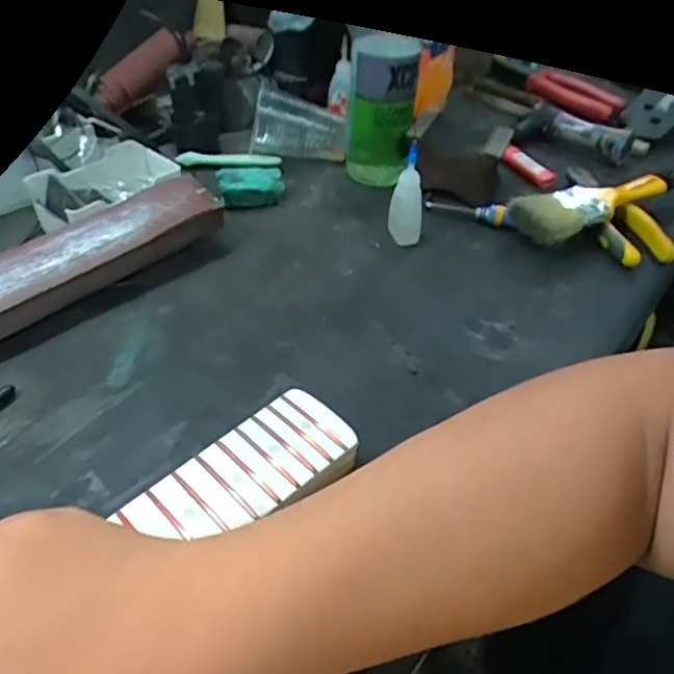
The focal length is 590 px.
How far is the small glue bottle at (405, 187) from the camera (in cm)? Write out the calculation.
Edges: (413, 141), (412, 245)
True span ≈ 8.9 cm
Apparent span = √((413 − 412)² + (245 − 141)²) = 104 px
Distance = focal length × true span ÷ apparent span = 590 × 8.9 ÷ 104 = 50.5 cm
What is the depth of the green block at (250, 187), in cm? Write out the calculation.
Edges: (218, 188), (285, 186)
True span ≈ 6.3 cm
Apparent span = √((285 − 218)² + (188 − 186)²) = 67 px
Distance = focal length × true span ÷ apparent span = 590 × 6.3 ÷ 67 = 55.5 cm
